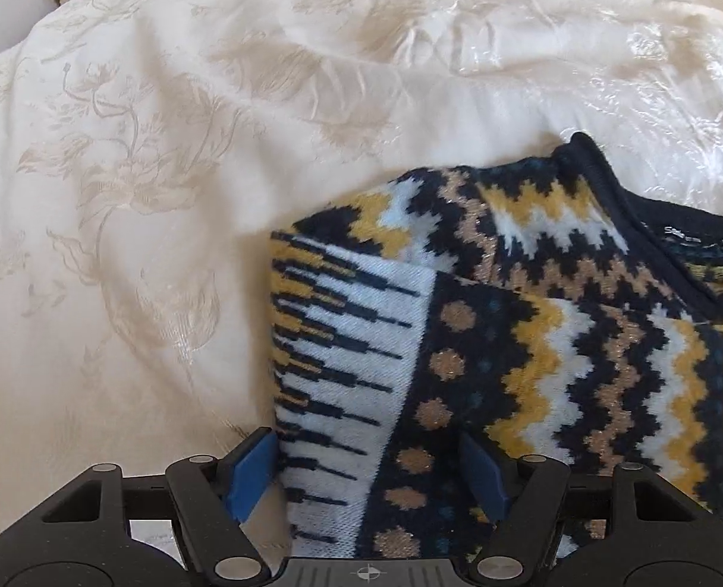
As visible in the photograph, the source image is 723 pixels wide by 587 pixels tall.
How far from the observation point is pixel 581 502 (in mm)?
83

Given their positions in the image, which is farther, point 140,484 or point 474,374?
point 474,374

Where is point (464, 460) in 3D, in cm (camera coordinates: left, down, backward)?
(-3.1, 5.0, -12.5)

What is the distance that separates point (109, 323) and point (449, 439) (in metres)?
0.139

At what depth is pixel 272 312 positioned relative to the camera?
0.161 metres

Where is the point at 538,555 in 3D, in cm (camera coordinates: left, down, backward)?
(-2.8, 4.1, -5.7)

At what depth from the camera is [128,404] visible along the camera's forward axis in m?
0.143

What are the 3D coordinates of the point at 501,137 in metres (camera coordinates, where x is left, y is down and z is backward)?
(-0.070, -0.081, -0.208)

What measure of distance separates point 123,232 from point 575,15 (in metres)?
0.441

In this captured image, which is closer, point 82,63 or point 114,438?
point 114,438

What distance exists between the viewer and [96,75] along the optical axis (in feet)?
0.926

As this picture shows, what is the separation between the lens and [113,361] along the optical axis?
0.151 m

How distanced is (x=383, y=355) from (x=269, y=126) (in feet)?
0.433

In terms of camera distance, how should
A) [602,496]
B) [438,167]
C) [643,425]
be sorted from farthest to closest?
[438,167] > [643,425] > [602,496]

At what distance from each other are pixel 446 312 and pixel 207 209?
117mm

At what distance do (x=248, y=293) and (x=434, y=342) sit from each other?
0.239ft

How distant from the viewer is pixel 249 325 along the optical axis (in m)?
0.162

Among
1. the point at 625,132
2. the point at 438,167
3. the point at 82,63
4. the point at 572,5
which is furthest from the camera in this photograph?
the point at 572,5

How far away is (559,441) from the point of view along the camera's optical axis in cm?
13.6

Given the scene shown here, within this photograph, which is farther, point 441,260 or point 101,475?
point 441,260

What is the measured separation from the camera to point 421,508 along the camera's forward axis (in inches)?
4.98

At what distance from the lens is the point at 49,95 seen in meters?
0.266

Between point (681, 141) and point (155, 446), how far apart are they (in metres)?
0.344
